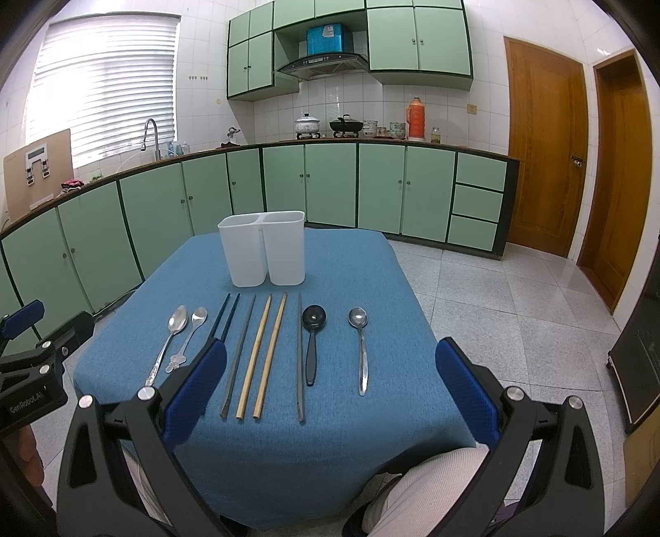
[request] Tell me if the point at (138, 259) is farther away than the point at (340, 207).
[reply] no
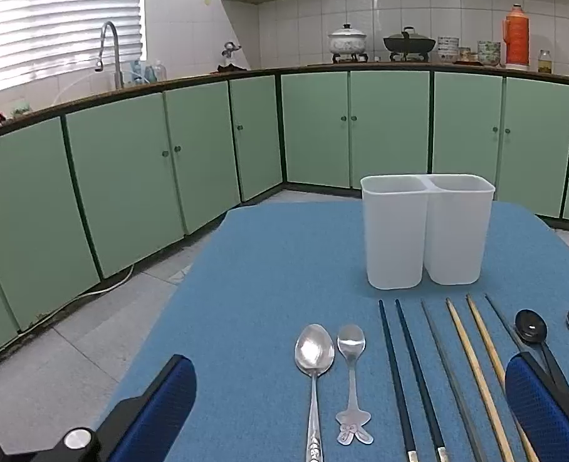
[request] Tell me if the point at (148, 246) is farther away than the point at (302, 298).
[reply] yes
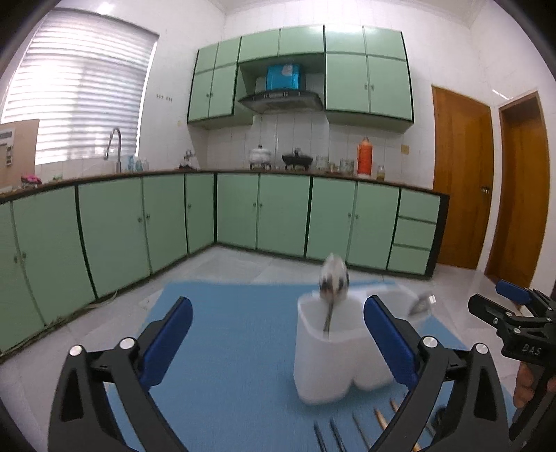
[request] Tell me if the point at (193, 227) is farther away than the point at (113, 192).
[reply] yes
